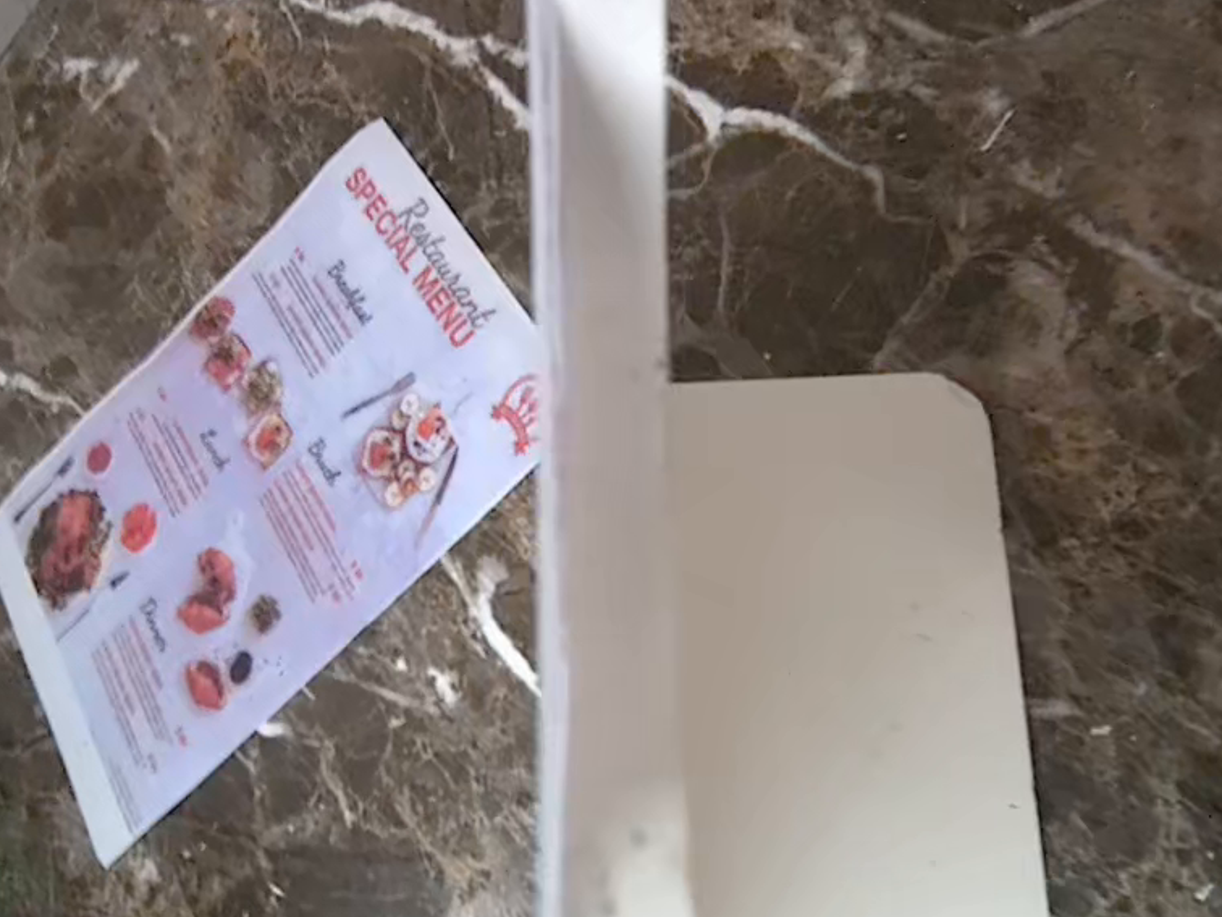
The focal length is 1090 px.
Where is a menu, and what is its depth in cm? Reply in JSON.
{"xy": [325, 427], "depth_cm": 35.5}
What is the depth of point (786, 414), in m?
0.292
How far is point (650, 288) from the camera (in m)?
0.077
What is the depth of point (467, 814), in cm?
30.4
